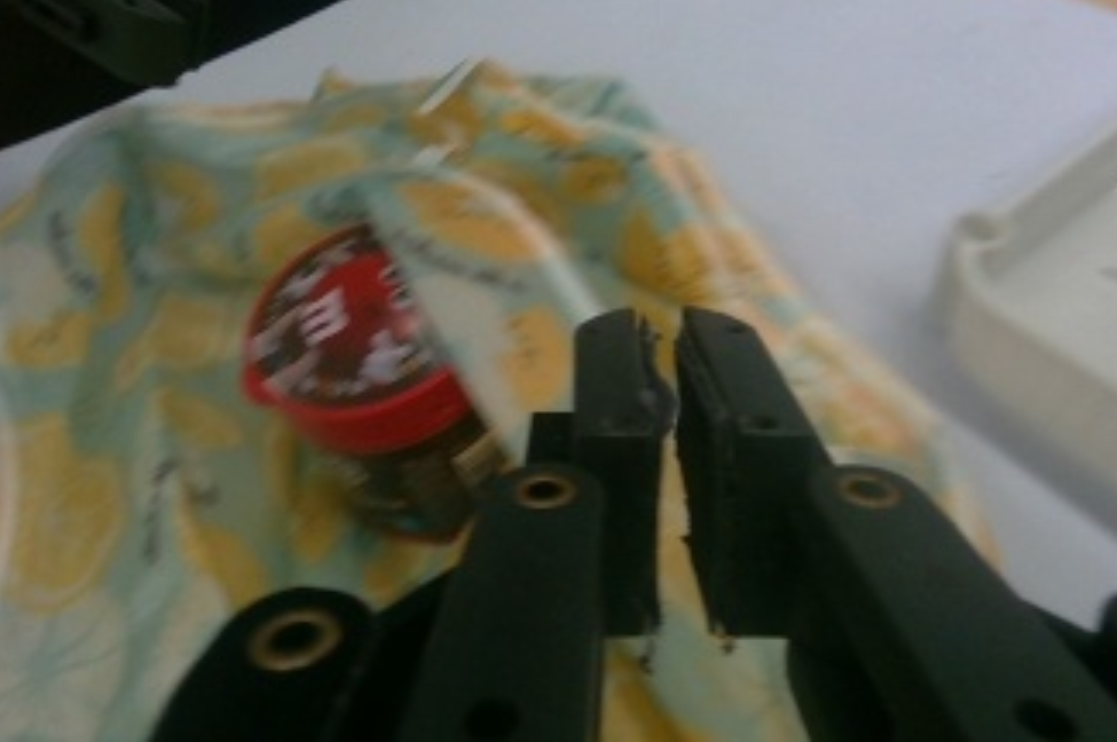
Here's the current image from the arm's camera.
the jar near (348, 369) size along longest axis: 84 millimeters
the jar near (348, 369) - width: 37 millimeters
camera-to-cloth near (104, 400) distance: 242 millimeters
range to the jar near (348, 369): 173 millimeters
